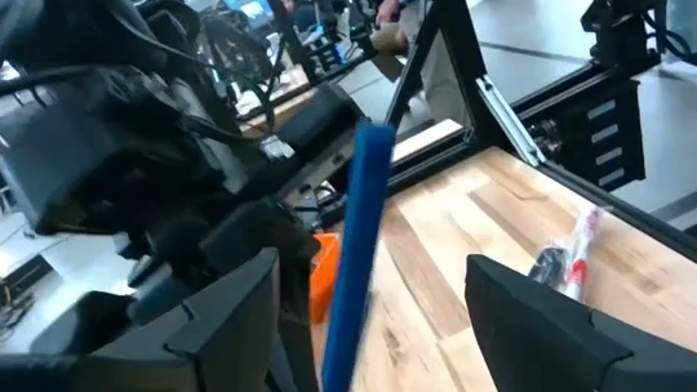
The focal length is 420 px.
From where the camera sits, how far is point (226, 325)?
67mm

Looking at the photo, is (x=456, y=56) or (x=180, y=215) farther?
(x=456, y=56)

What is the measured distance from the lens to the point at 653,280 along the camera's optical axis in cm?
38.2

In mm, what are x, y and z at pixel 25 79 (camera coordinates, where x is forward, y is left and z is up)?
(164, 130, 47)

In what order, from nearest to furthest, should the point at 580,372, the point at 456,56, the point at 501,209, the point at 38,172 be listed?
the point at 580,372 → the point at 38,172 → the point at 501,209 → the point at 456,56

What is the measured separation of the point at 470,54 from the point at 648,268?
41.8 centimetres

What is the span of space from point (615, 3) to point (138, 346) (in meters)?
0.86

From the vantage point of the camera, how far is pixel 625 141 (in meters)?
0.79

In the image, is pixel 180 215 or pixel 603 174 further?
pixel 603 174

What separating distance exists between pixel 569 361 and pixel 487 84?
693 mm

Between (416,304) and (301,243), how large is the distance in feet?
1.08

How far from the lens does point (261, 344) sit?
85 millimetres

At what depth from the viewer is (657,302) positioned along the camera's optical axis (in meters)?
0.36

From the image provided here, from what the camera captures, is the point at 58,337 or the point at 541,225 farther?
the point at 541,225

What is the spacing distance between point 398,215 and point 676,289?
383 mm

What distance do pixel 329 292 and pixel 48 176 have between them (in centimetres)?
43.4

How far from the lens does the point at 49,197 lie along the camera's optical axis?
0.462ft

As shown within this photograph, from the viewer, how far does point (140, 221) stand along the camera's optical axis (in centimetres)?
17.1

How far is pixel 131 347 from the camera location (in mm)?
60

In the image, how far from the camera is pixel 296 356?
0.17m

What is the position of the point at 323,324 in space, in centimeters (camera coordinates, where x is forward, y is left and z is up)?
(52.6, 3.2, -16.3)

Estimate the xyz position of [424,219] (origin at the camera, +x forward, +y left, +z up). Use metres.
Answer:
(0.640, -0.114, -0.037)

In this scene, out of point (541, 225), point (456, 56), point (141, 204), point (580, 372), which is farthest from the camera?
point (456, 56)
